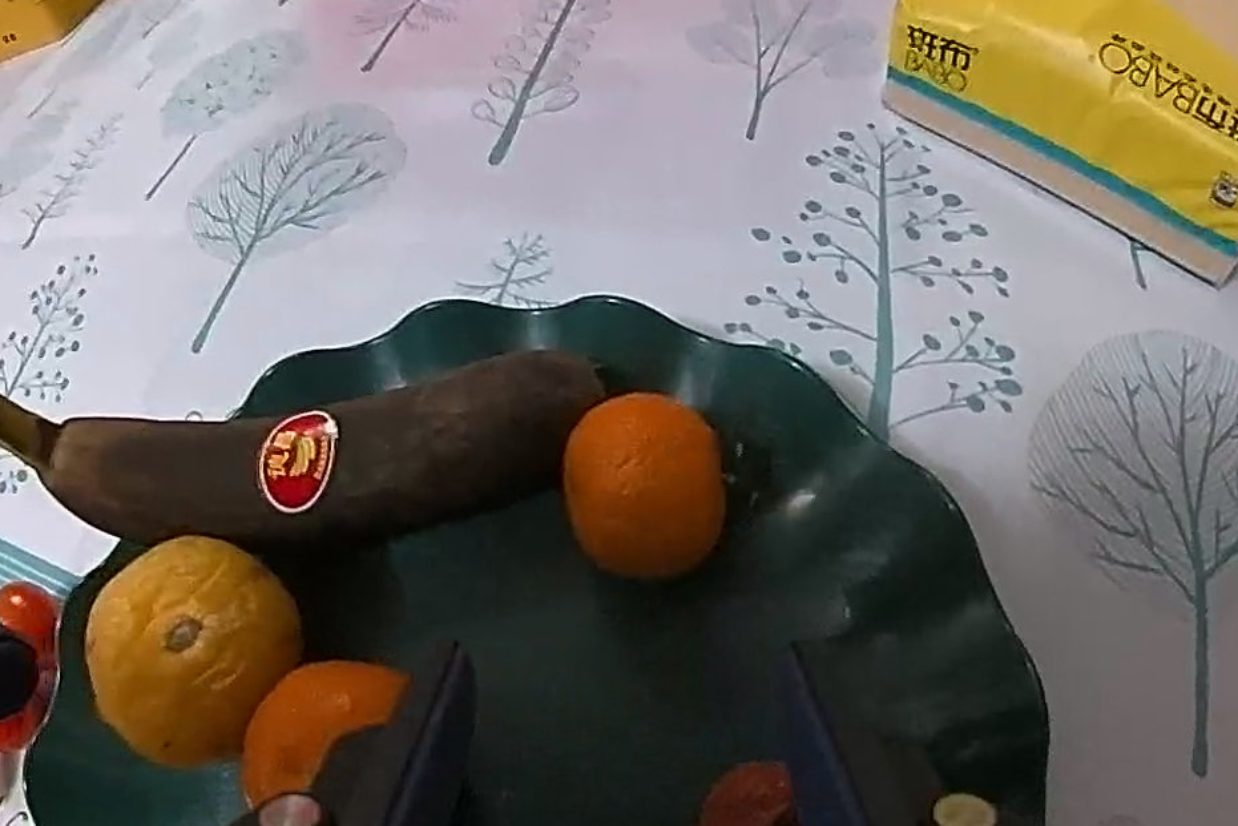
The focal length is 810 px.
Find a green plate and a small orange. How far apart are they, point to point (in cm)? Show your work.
Green plate: pixel (616, 693), depth ≈ 17.5 cm
Small orange: pixel (645, 459), depth ≈ 16.3 cm
Difference in the image plane ≈ 5.3 cm
Depth difference = 17.5 − 16.3 = 1.2 cm
Total distance = √(difference in the image plane² + depth difference²) = √(5.3² + 1.2²) = 5.4 cm
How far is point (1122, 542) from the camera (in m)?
0.179
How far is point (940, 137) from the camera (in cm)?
25.3
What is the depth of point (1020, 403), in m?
0.201
